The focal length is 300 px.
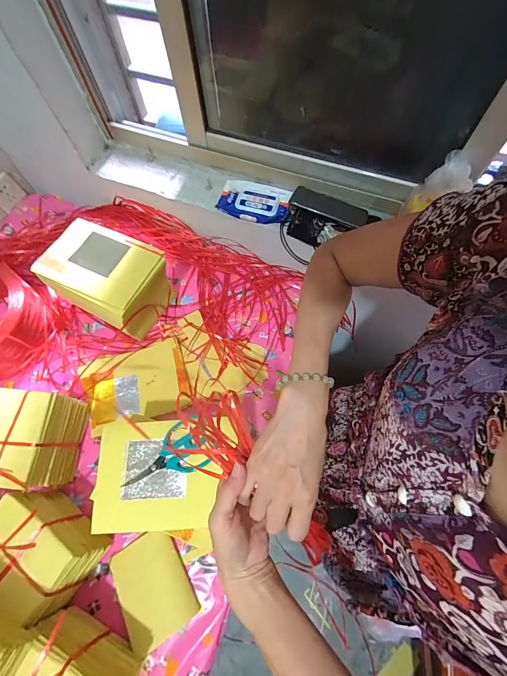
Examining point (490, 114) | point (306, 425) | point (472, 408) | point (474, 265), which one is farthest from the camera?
point (490, 114)

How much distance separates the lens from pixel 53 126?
27.63 inches

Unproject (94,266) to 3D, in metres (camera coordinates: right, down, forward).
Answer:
(-0.349, -0.156, 0.658)

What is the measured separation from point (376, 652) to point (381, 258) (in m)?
1.445

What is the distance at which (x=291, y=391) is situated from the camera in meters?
0.319

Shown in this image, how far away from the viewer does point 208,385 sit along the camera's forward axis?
2.225ft

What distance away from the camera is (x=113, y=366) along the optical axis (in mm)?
700

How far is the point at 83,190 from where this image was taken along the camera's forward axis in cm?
88.3

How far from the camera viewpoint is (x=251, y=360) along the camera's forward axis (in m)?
0.701

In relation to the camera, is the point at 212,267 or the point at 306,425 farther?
the point at 212,267

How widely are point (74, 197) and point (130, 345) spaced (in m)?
0.559

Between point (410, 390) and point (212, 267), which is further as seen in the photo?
point (212, 267)

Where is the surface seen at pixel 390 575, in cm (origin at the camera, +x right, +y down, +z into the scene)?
(13.0, 22.5, 28.4)

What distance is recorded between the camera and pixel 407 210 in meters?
0.579

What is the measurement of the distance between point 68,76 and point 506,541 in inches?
40.63

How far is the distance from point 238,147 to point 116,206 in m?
0.403

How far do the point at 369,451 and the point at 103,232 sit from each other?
680 mm

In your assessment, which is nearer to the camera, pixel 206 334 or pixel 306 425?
pixel 306 425

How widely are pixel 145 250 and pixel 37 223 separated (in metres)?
0.466

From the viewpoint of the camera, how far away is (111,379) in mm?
695

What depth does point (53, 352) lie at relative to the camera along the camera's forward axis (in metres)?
0.727

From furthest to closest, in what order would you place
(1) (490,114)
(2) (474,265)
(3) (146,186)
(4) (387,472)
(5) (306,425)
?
(3) (146,186) → (1) (490,114) → (5) (306,425) → (4) (387,472) → (2) (474,265)

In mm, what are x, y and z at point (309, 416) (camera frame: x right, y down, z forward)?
(58, 81, 312)
